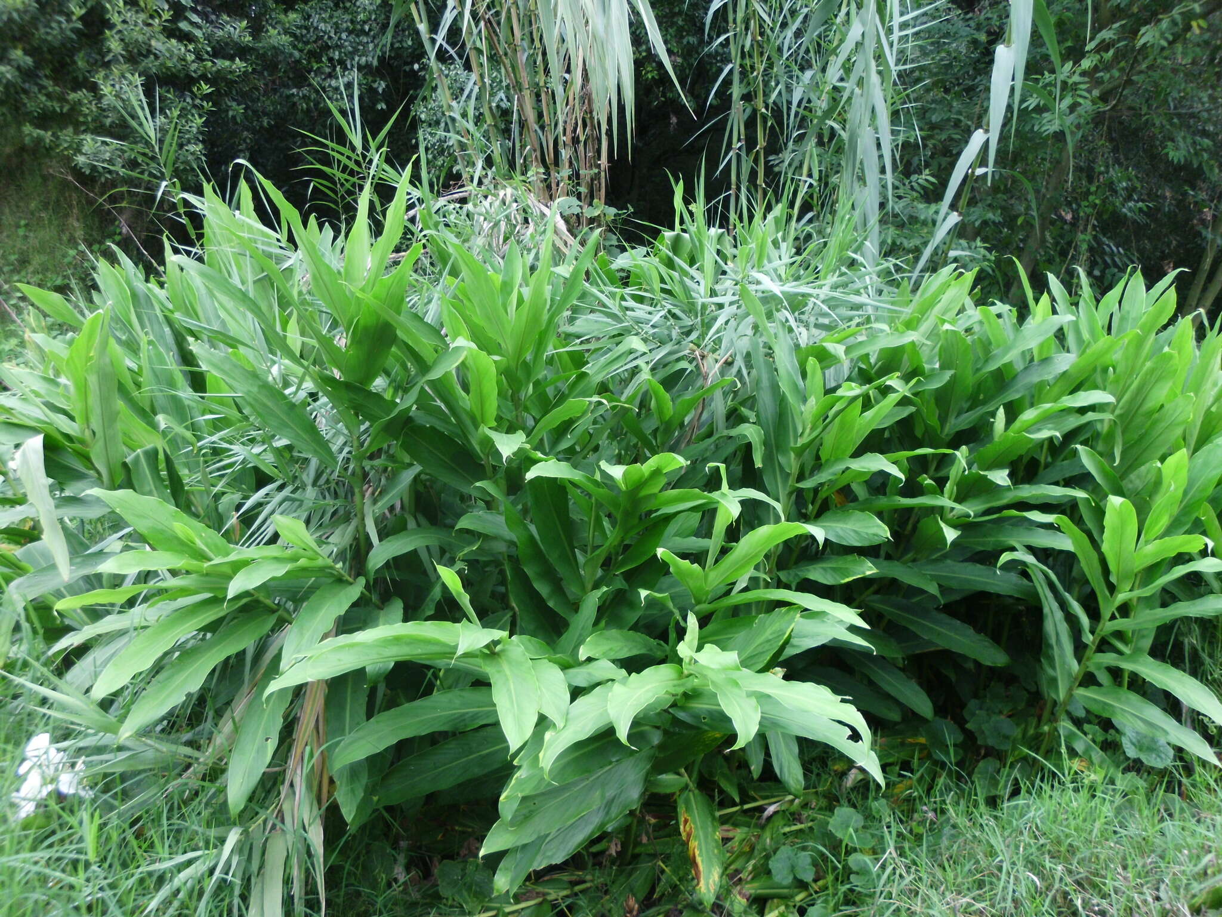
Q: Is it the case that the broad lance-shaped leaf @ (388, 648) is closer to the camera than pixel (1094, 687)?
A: Yes.
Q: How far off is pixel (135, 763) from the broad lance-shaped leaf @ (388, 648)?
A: Straight line: 52.8 cm.
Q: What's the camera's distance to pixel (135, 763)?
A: About 180.2 cm from the camera.
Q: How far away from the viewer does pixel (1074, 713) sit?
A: Depth: 211.8 cm.
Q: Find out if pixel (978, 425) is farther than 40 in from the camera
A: Yes.
